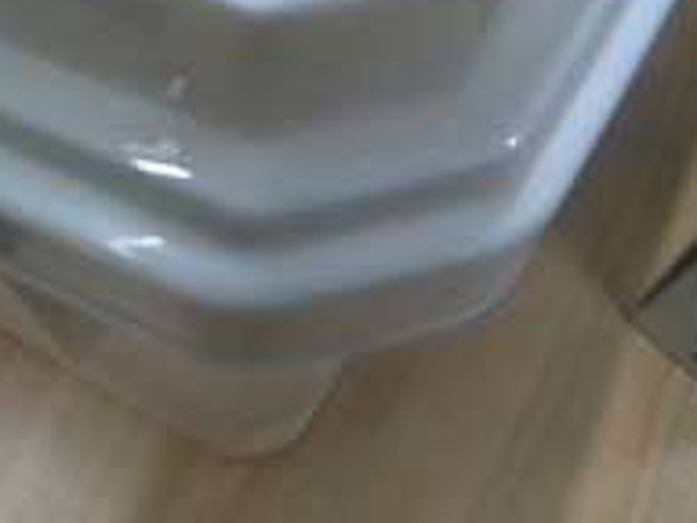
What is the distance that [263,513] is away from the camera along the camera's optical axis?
165 mm

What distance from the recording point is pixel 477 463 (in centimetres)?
17.5

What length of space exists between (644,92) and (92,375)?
161 millimetres

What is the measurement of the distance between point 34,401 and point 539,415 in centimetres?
11.0

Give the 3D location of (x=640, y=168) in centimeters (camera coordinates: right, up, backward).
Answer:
(7.5, 2.4, -21.0)

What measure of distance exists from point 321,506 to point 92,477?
48mm

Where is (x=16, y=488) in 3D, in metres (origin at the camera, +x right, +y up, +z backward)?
(-0.069, -0.047, -0.160)

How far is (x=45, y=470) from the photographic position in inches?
6.36

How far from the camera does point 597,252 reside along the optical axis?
0.651ft

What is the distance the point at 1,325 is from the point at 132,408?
3.5 centimetres

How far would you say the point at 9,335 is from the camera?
0.17 meters

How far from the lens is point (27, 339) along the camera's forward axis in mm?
168

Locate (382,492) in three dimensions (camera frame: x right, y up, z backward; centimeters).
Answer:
(0.7, -4.8, -17.0)

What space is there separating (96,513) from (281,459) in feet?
0.13

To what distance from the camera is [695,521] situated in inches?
6.95

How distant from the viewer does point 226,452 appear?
16.7cm

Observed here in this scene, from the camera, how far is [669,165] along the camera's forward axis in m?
0.21

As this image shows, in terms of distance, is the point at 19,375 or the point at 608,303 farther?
the point at 608,303

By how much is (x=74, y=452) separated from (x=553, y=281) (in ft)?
0.38
